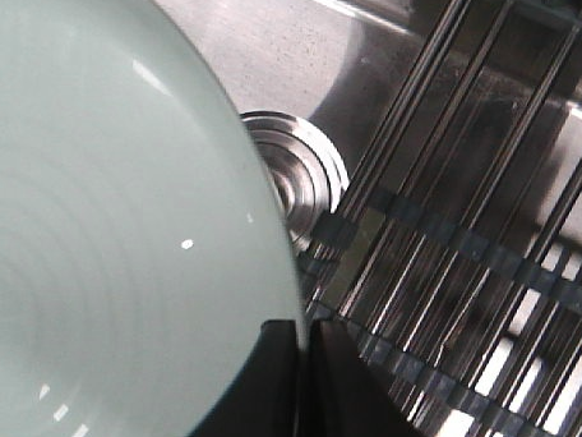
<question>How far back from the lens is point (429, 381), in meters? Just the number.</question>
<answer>0.316</answer>
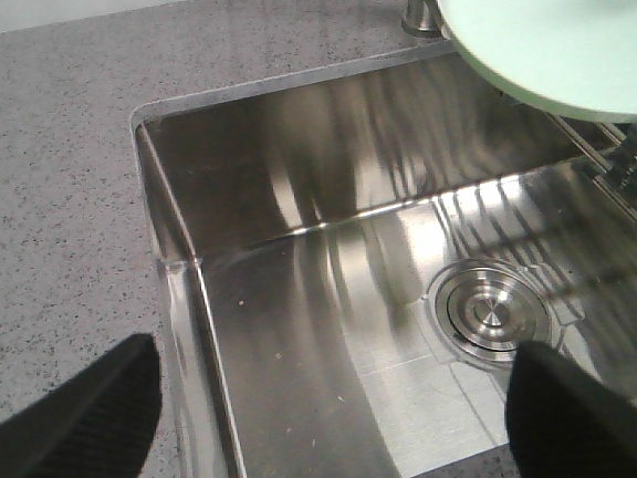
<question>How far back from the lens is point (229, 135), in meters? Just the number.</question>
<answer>0.478</answer>
